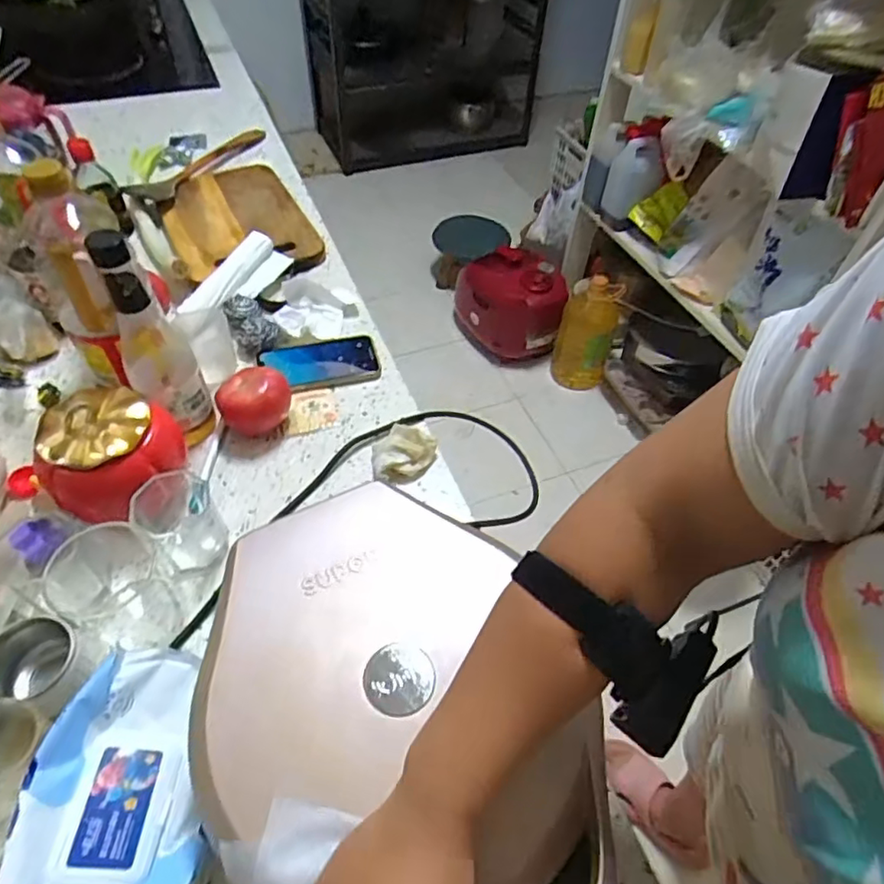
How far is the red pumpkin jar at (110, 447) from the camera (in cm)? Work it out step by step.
Edge pixels: (33, 454), (187, 454)
Actual size across the view ≈ 14.7 cm
Size in the image = 187 - 33 = 154 px
Focal length ≈ 600 px
Distance from the camera = focal length · actual size / size in the image = 600 · 14.7 / 154 = 57.3 cm
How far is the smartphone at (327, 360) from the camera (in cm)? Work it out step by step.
Edge pixels: (258, 364), (374, 346)
Actual size across the view ≈ 14.9 cm
Size in the image = √((374 - 258)² + (364 - 346)²) = 117 px
Distance from the camera = focal length · actual size / size in the image = 600 · 14.9 / 117 = 76.4 cm
